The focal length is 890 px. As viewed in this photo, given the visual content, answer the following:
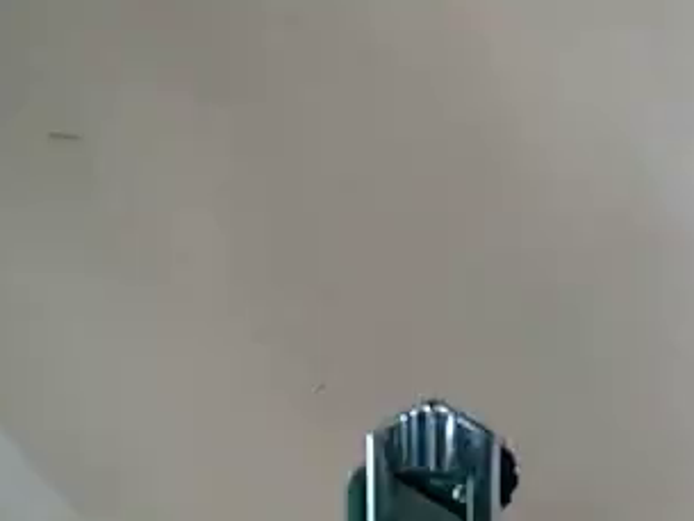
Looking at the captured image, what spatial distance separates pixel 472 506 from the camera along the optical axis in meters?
0.142

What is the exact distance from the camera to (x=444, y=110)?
1.534 ft

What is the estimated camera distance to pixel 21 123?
510mm

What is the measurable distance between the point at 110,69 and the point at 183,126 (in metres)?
0.044

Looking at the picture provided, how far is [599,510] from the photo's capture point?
22.64 inches

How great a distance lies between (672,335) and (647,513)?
5.70 inches

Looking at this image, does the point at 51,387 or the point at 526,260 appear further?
the point at 51,387

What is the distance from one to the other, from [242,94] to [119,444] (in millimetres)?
262

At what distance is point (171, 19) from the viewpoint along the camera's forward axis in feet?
1.546

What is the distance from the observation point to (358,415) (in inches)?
22.33

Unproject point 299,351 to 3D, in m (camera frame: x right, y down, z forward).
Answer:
(-0.028, 0.057, 0.551)

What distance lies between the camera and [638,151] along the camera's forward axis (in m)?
0.459

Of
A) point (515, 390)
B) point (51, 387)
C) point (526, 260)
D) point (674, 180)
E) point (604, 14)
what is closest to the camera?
point (604, 14)

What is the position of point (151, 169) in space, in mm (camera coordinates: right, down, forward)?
(-104, -47, 510)

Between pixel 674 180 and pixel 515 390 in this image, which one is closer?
pixel 674 180

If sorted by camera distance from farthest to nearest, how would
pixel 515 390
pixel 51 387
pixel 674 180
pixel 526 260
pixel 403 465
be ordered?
pixel 51 387 → pixel 515 390 → pixel 526 260 → pixel 674 180 → pixel 403 465

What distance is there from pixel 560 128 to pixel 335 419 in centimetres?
23.6

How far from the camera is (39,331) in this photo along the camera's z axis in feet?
1.880

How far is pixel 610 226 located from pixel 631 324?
0.066 metres

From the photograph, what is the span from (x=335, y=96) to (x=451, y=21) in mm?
71

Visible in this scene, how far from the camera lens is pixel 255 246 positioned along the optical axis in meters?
0.522

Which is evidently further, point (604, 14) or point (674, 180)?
point (674, 180)

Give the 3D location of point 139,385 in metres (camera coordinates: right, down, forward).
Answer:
(-0.130, 0.081, 0.582)
